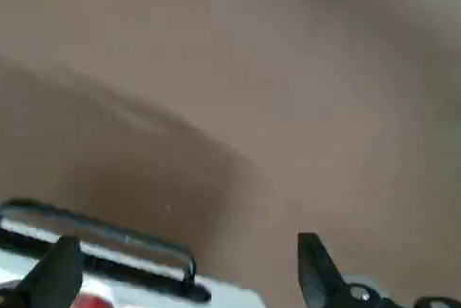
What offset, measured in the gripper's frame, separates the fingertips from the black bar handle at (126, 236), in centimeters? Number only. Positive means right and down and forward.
-6.8, +7.8, +16.0
